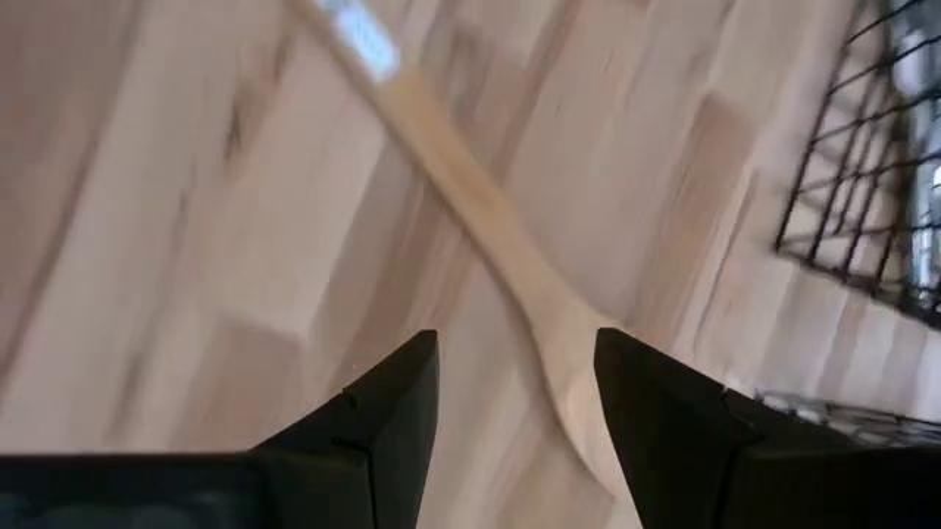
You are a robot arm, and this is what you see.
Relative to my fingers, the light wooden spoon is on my right.
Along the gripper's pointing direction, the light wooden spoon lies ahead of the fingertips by 100mm.
